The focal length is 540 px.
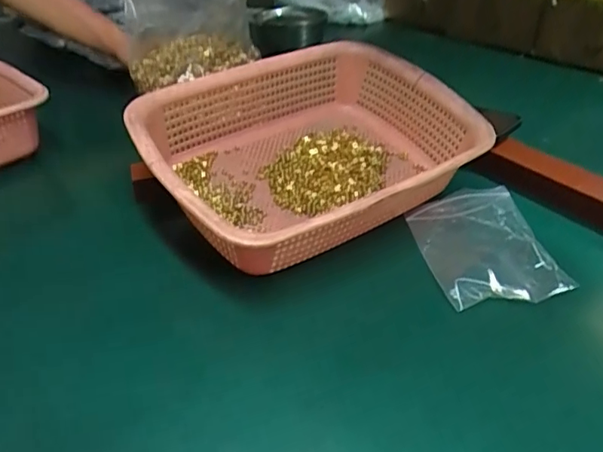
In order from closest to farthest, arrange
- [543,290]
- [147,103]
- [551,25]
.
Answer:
[543,290], [147,103], [551,25]

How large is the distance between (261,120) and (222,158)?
0.213 ft

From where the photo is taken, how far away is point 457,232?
48.2 centimetres

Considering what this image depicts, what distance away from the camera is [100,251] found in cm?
66.7

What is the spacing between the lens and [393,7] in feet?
3.422

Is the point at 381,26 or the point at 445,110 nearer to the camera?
the point at 445,110

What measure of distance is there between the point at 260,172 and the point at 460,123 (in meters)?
0.204

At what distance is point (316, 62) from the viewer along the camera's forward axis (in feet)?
1.881

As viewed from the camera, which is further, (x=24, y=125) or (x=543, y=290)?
(x=24, y=125)

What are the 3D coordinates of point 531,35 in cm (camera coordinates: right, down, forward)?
(36.9, -30.6, 85.9)

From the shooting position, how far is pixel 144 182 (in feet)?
1.786

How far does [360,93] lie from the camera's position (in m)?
0.611

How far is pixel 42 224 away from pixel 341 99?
385 mm

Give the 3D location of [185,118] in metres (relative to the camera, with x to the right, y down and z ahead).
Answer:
(-0.113, -0.105, 0.522)

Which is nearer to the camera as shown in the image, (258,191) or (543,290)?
(543,290)

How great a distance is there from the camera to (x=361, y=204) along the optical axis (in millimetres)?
418

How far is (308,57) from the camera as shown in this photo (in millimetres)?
572

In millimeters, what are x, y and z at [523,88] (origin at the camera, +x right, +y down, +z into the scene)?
(370, -229, 894)

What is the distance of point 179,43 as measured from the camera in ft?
2.037

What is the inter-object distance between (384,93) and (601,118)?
15.04 inches

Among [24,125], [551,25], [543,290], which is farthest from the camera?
[551,25]

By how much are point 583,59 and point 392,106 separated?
1.352 feet

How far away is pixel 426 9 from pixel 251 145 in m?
0.617
